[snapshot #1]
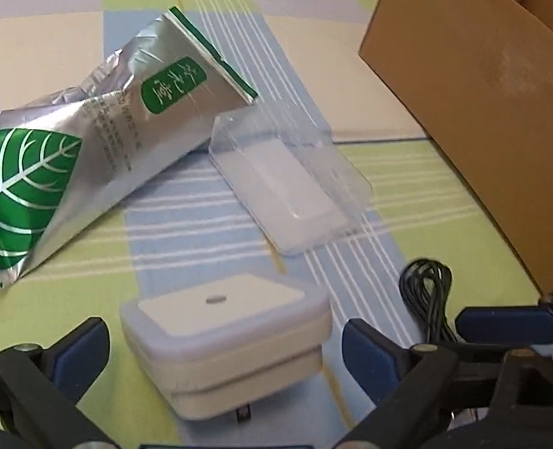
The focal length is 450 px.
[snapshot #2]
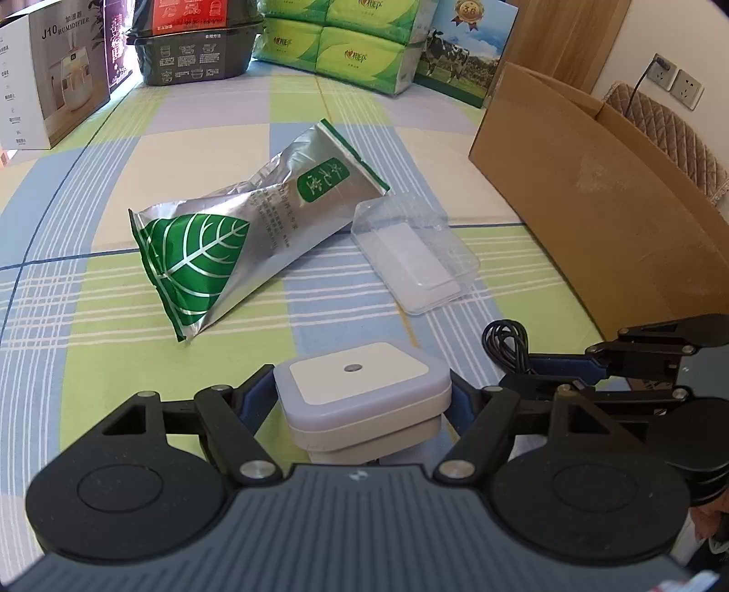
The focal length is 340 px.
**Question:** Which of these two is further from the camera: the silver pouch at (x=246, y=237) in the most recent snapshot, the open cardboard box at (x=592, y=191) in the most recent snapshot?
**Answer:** The open cardboard box.

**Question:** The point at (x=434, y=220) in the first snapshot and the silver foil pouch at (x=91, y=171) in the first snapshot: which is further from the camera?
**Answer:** The point at (x=434, y=220) in the first snapshot.

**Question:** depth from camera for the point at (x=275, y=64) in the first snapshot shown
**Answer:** 0.336 metres.

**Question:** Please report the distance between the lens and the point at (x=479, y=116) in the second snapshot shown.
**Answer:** 0.468 metres.

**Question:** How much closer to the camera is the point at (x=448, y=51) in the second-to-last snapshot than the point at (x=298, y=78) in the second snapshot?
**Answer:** 0.137 metres.

